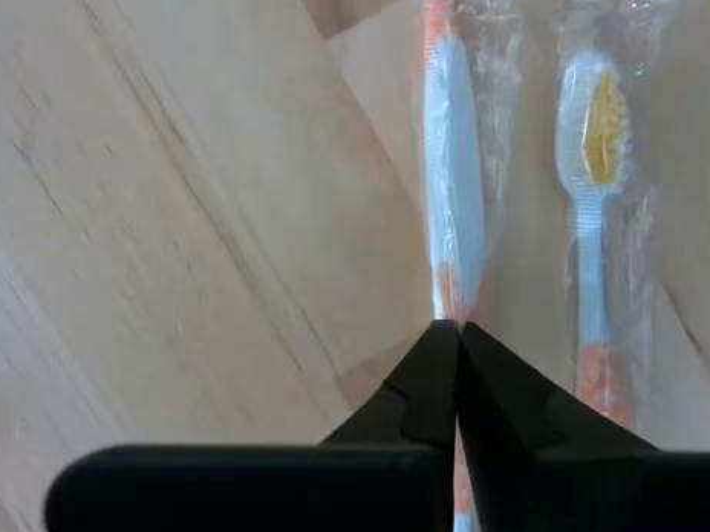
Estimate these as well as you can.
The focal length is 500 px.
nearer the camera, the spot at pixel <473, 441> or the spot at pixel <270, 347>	the spot at pixel <473, 441>
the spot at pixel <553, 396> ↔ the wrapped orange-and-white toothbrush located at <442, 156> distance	2.6 in
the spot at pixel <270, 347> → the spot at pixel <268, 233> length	1.1 in
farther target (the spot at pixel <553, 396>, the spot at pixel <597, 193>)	the spot at pixel <597, 193>
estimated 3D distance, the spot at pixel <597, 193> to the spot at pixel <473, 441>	2.7 in
